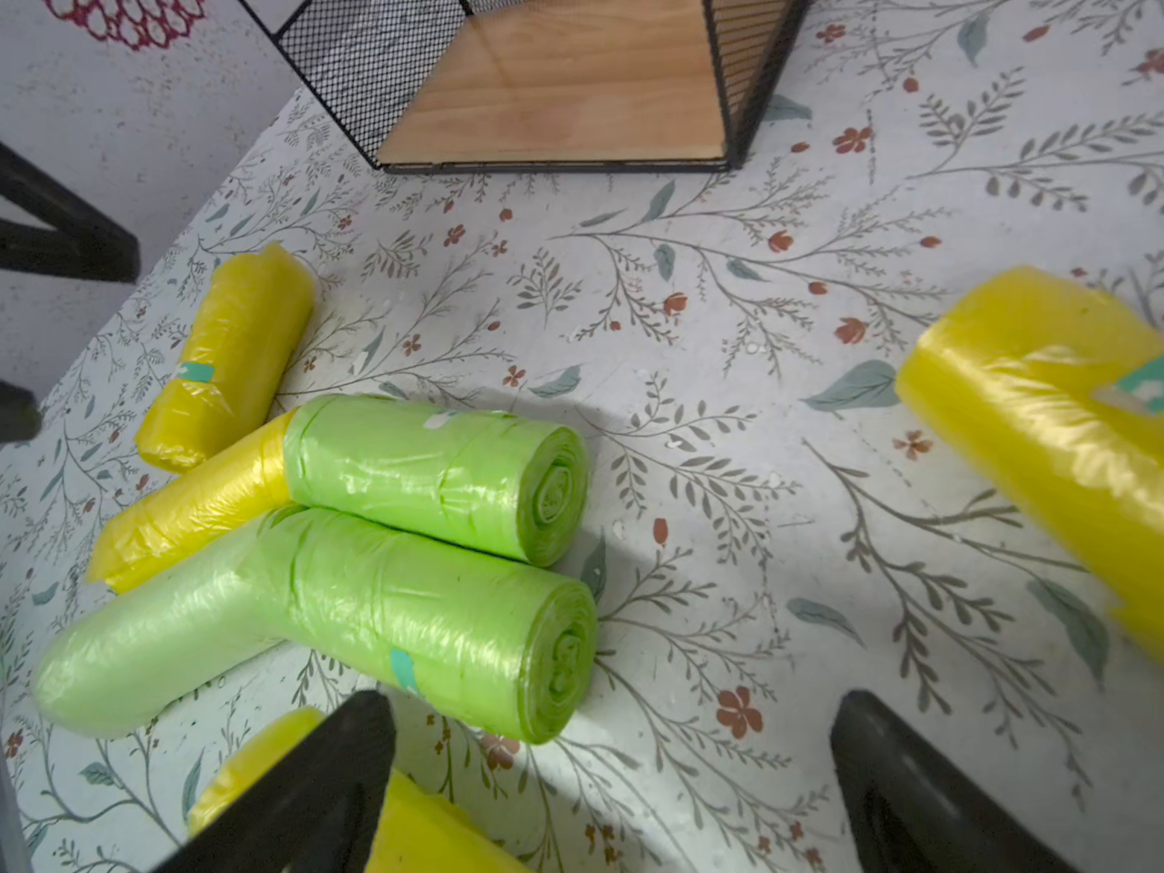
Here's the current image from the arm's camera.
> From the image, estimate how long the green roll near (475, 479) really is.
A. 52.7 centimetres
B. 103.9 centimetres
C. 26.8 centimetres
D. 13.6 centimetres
D. 13.6 centimetres
